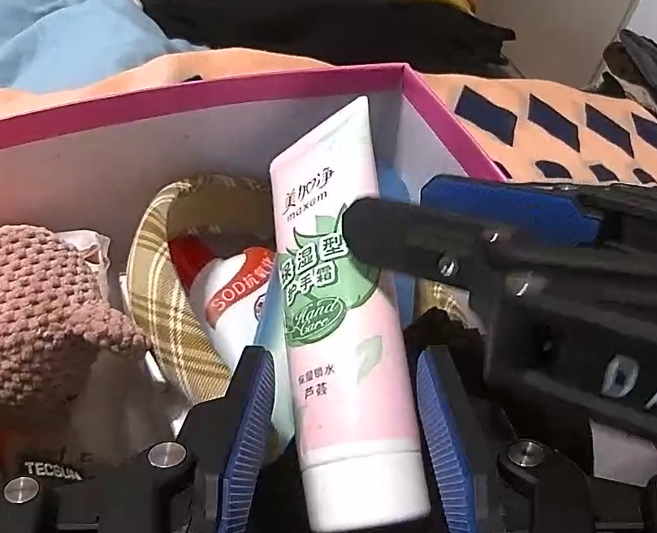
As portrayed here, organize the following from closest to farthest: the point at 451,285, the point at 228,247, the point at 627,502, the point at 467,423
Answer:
1. the point at 627,502
2. the point at 467,423
3. the point at 451,285
4. the point at 228,247

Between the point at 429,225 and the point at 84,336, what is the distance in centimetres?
9.3

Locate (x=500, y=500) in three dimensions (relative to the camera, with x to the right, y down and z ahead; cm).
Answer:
(2.7, 3.8, 7.1)

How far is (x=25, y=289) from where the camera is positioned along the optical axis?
11.7cm

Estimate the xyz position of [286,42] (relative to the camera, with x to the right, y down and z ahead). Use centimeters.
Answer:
(-5.6, -28.6, 59.6)

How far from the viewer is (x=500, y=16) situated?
6.372ft

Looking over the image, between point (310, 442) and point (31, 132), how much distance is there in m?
0.150

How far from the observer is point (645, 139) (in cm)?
46.3

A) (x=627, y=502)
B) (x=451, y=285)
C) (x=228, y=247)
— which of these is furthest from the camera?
(x=228, y=247)

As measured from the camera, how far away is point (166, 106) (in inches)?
7.17

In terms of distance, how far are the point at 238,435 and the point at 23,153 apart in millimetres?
148

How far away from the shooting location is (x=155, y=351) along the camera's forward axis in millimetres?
140

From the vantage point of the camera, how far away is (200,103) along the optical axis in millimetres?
187

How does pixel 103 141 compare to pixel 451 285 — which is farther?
pixel 103 141

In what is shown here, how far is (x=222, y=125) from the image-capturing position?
0.200 meters

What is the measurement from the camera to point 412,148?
22.6cm

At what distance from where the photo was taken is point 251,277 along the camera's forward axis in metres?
0.205

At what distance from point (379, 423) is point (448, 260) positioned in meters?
0.043

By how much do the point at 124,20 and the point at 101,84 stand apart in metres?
0.219

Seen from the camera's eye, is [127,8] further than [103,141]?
Yes

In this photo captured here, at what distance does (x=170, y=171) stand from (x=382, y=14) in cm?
53.6

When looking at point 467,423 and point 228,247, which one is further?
point 228,247

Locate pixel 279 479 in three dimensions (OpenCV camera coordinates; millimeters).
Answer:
(-13, 57, 124)
